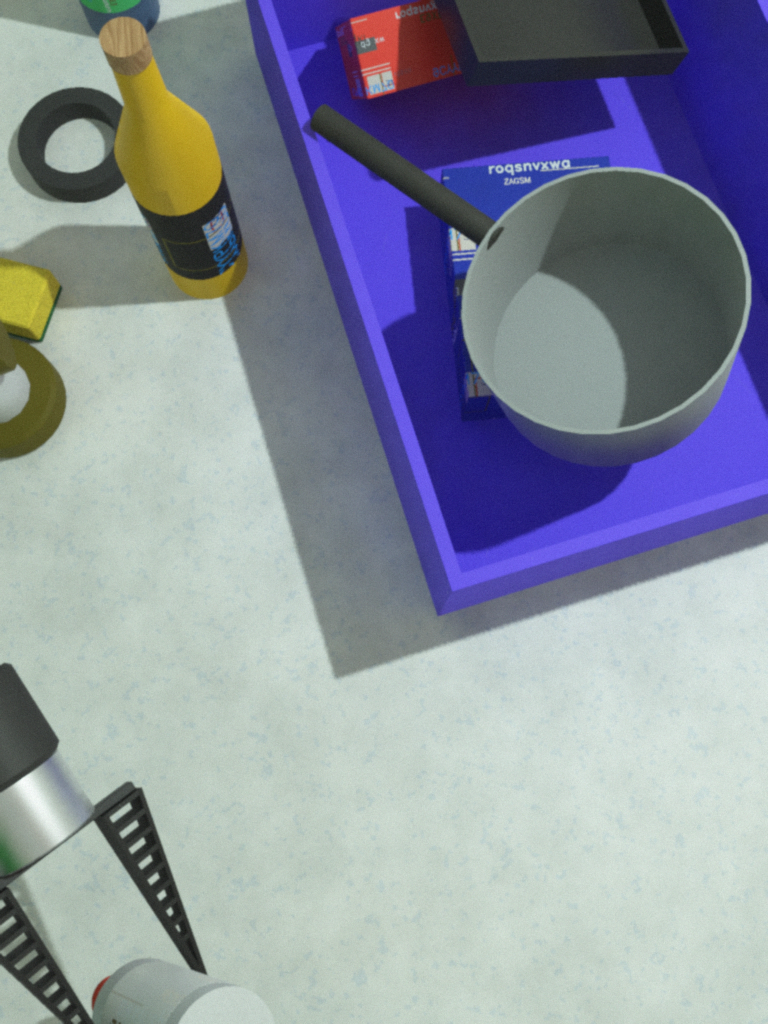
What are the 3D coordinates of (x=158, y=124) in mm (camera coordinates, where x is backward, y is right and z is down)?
(-649, -160, -275)

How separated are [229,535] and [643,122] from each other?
578mm

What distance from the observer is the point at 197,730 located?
2.579 feet

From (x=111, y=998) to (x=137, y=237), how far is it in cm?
65.5

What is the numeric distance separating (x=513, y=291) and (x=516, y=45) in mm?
209

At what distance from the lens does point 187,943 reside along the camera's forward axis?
0.585 m

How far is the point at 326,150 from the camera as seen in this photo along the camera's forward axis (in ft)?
2.965

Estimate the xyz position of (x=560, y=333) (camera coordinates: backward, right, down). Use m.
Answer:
(-0.767, 0.148, -0.150)

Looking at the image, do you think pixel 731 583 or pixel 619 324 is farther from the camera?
pixel 731 583

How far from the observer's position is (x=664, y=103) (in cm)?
91.6

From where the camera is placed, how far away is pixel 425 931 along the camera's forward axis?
752 millimetres

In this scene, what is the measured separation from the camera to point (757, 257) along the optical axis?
860mm

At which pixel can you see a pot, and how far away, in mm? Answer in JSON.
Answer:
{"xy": [590, 301], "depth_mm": 764}

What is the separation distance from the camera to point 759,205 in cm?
83.2

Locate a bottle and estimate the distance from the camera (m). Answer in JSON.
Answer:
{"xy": [173, 170], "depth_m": 0.679}

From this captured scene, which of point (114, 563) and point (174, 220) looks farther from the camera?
point (114, 563)

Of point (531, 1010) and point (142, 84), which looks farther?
point (531, 1010)

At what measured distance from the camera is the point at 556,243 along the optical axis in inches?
29.71

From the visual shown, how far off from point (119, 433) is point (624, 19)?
23.27 inches
